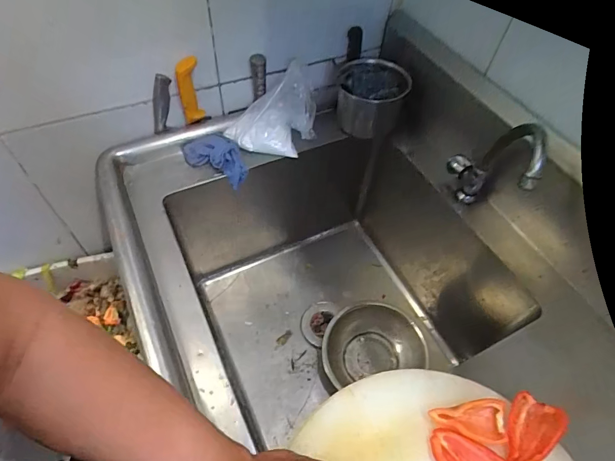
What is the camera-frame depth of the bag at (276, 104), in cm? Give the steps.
Opposite edges: (299, 62), (226, 137)
True size parallel to the image plane ≈ 20.4 cm
Size in pixels = √((299 - 226)² + (137 - 62)²) = 105 px
Focal length ≈ 390 px
Distance = focal length × true size / size in pixels = 390 × 20.4 / 105 = 75.8 cm
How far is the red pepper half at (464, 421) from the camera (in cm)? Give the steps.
Opposite edges: (428, 413), (505, 413)
True size parallel to the image plane ≈ 8.8 cm
Size in pixels = 505 - 428 = 77 px
Distance = focal length × true size / size in pixels = 390 × 8.8 / 77 = 44.6 cm
